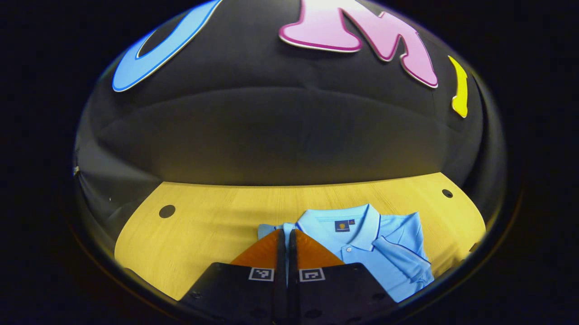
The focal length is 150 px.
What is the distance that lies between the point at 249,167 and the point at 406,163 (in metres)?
0.368

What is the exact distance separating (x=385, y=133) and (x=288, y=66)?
0.204m

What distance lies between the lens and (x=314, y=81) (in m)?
0.156

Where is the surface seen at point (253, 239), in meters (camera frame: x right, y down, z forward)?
(-0.062, 0.133, 0.201)

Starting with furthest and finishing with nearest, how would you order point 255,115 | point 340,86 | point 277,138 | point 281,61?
point 277,138
point 255,115
point 340,86
point 281,61

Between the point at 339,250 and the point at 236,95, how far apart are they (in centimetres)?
29.8

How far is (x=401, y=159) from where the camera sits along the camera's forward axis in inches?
10.70

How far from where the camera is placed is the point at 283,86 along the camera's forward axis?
0.527 feet

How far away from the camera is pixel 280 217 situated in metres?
0.246

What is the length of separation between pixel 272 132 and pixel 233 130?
62 mm

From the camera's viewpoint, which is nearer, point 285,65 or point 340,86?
point 285,65

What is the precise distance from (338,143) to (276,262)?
0.702 ft

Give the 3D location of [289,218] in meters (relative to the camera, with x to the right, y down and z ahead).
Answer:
(-0.006, 0.107, 0.244)

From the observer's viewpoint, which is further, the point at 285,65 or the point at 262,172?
the point at 262,172

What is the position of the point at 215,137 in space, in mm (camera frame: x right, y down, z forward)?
(-125, -52, 211)

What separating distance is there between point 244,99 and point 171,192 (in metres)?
0.333

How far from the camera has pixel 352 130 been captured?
21.6 cm

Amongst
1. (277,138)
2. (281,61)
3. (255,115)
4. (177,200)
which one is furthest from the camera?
(177,200)

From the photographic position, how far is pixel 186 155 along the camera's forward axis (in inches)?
9.18

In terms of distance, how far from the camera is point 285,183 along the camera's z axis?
315mm

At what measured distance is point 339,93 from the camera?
16.9 cm

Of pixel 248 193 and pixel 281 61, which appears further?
pixel 248 193

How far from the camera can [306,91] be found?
16.7 cm
